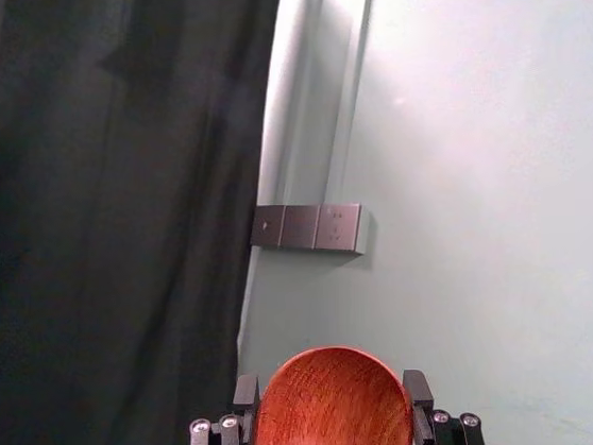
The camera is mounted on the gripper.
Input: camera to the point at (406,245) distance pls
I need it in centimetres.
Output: approximately 71.6 cm
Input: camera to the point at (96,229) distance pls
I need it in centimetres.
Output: approximately 75.9 cm
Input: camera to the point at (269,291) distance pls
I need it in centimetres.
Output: approximately 88.1 cm
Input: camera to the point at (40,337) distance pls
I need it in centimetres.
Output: approximately 70.6 cm
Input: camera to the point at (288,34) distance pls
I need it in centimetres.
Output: approximately 100.5 cm
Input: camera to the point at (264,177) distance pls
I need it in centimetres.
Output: approximately 94.1 cm
